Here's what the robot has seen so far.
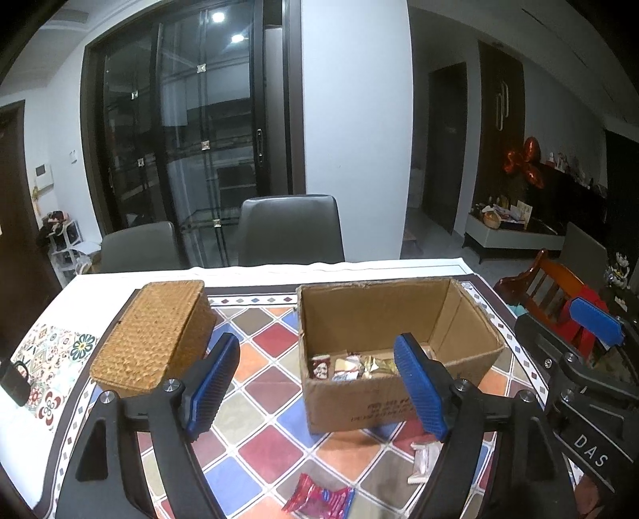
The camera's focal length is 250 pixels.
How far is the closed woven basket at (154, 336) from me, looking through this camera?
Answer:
~31.5 centimetres
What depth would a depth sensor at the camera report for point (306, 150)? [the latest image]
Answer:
~116.8 centimetres
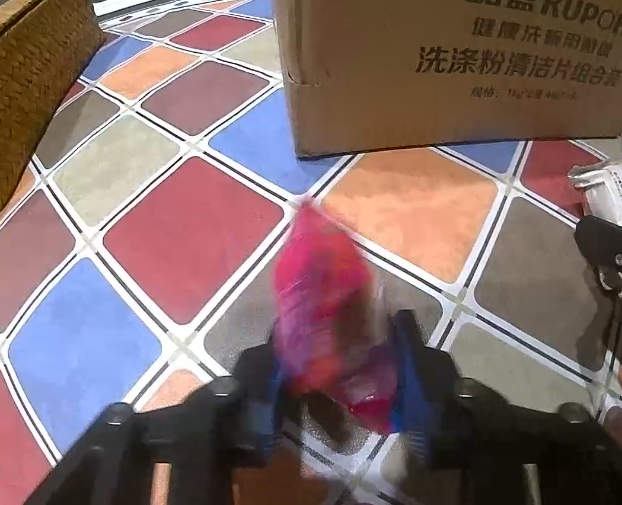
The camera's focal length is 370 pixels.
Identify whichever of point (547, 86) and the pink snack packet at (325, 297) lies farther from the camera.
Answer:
point (547, 86)
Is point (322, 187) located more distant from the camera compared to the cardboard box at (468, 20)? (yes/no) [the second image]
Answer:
yes
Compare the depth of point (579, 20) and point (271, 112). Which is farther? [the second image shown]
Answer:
point (271, 112)
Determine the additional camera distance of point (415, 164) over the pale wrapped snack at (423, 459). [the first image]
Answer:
~287.9 centimetres
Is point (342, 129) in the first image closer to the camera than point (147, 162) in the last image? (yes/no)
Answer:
no
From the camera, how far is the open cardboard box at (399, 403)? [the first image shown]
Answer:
~23.9 centimetres
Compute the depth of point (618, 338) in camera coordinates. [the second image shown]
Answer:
~11.4 centimetres
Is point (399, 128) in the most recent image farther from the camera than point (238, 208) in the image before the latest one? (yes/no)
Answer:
no
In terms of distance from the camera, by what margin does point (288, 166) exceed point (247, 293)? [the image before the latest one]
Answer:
~71.1 centimetres
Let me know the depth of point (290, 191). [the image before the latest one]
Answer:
~134.9 centimetres
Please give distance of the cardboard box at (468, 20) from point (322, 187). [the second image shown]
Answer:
~9.7 centimetres
